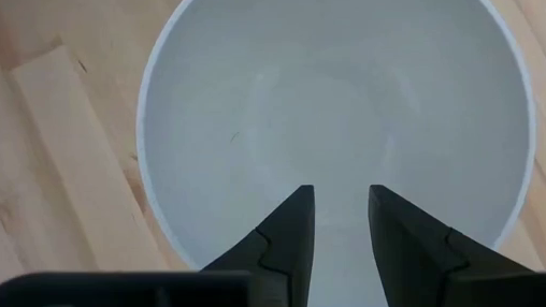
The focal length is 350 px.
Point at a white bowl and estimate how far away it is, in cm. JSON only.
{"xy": [335, 77], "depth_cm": 23.1}
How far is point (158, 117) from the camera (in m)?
0.143
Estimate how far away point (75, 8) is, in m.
0.244
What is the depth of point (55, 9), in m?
0.244
